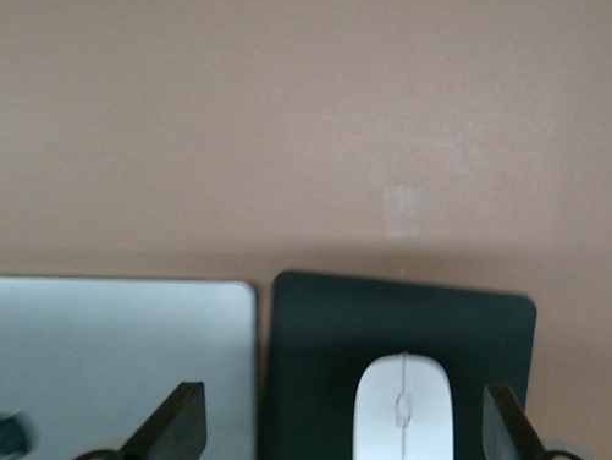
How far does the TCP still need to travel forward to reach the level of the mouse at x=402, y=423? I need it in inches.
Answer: 4.1 inches along the approach axis.
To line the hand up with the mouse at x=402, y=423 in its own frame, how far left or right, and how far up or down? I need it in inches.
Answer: Move 1.0 inches to the right and 2.7 inches down.
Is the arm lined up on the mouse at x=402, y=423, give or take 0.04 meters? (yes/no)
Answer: No
